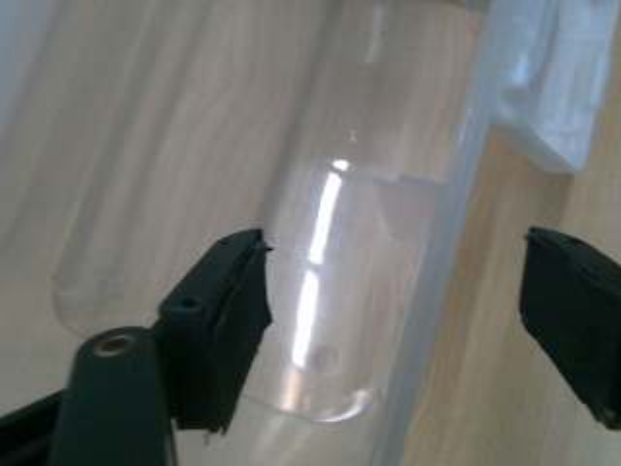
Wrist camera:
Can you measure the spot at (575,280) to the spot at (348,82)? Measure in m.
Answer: 0.162m
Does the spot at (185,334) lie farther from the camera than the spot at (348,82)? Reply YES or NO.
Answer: NO
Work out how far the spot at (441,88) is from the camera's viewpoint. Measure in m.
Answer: 0.202m
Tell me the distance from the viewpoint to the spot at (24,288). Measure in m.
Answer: 0.235m
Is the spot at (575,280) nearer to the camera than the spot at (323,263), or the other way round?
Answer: the spot at (575,280)
